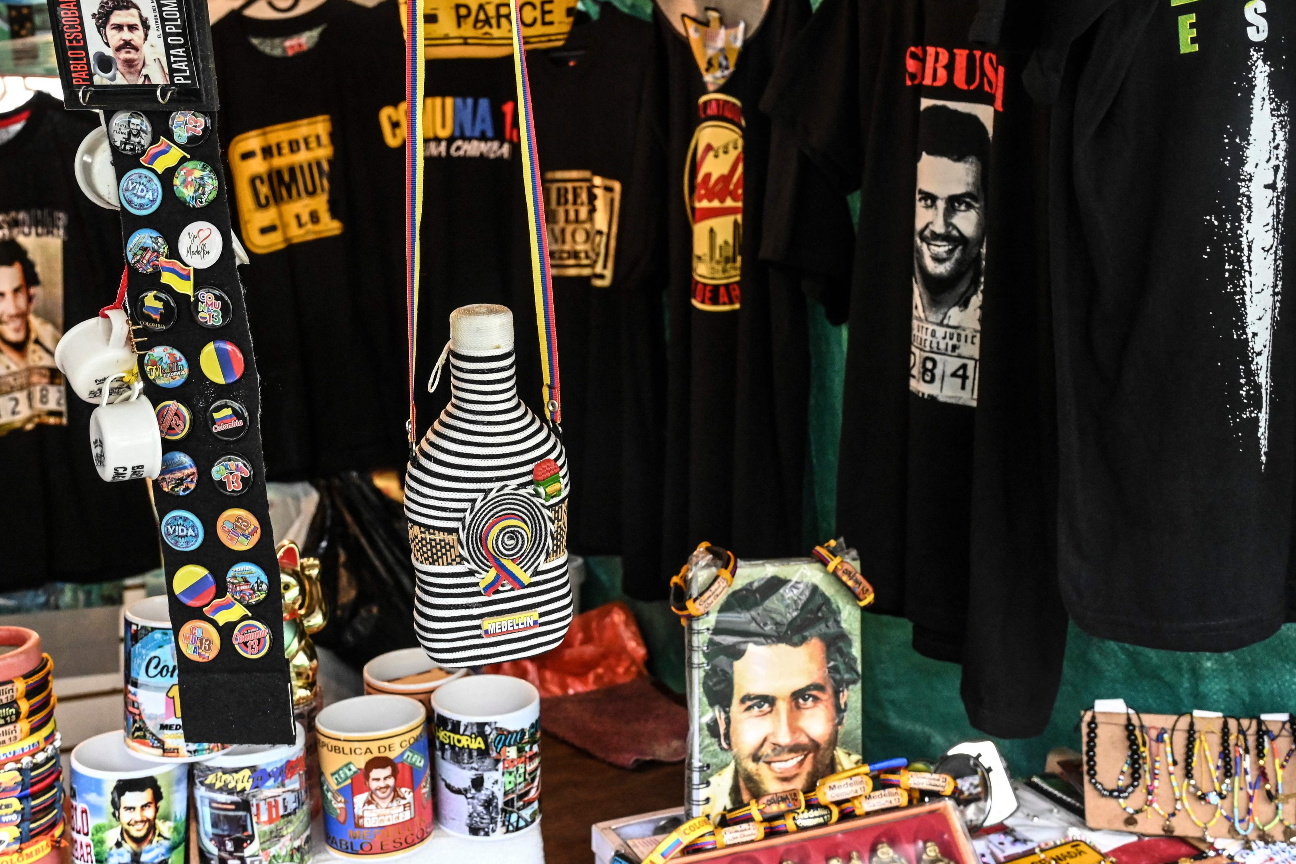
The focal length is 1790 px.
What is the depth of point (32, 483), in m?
1.629
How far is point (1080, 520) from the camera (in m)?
0.992
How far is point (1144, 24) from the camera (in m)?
0.943
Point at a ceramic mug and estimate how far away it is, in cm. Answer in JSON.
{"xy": [488, 755], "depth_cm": 108.5}
